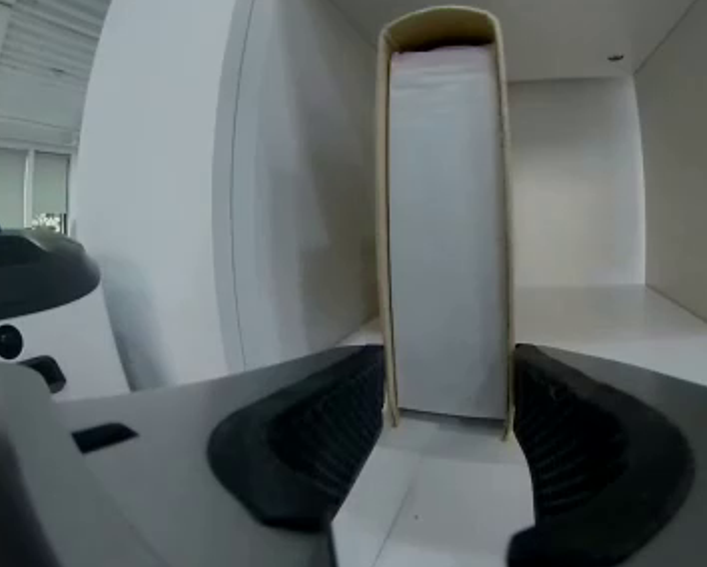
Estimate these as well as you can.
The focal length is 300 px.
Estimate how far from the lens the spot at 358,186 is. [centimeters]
20.0 centimeters
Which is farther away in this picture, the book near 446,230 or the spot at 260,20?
the spot at 260,20
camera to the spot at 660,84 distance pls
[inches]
4.9 inches
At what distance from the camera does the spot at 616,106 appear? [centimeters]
18.9 centimeters
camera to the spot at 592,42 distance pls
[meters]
0.137 meters
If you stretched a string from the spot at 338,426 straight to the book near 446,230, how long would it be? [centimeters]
6.7 centimeters
